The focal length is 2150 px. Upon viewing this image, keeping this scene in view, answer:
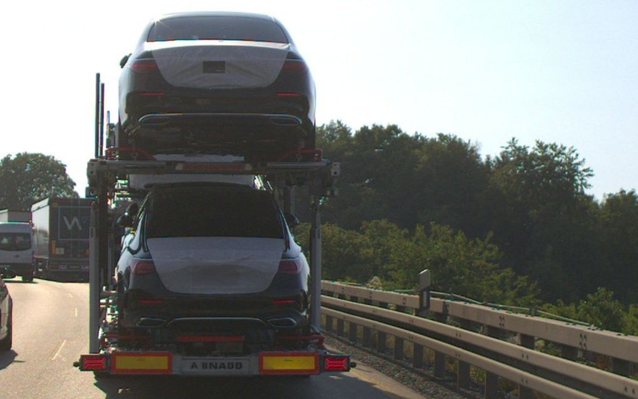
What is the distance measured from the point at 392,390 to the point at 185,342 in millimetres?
2189

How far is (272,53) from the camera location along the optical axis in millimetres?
19589

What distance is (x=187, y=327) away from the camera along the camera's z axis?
19561 mm

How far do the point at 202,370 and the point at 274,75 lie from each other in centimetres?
276

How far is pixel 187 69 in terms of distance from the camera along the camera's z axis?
19.5m

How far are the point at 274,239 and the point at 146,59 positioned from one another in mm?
2020

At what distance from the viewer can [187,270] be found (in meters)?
19.4

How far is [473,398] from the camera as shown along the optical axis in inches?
832

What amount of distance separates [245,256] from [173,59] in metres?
1.88

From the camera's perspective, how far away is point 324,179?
24.0 m

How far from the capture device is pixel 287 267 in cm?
1954

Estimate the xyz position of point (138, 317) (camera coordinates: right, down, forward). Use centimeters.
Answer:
(-191, 124, 2270)

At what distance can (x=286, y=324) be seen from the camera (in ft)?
64.1

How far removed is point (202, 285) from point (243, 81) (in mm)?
1864

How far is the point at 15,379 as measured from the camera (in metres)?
23.0

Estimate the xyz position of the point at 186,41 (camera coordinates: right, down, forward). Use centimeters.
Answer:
(-121, -143, 1963)

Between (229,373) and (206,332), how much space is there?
5.29 feet

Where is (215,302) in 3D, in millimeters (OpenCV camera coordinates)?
(-927, 925, 19339)
